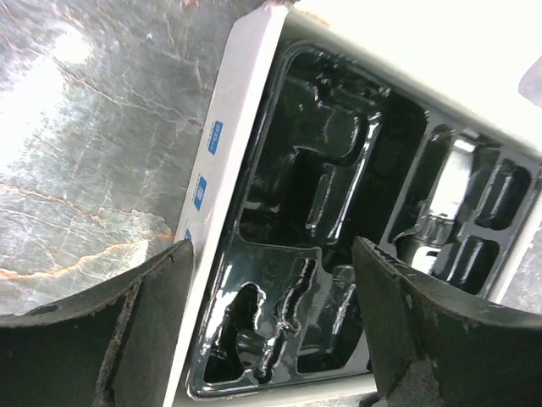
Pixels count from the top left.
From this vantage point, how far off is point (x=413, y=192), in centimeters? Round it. Approximately 21 cm
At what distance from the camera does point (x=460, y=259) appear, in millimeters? Approximately 256 mm
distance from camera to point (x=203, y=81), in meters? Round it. Approximately 0.18 m
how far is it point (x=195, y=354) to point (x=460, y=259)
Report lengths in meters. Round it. Approximately 0.21 m
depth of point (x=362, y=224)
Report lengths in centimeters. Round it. Approximately 21 cm
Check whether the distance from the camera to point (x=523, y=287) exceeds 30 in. No
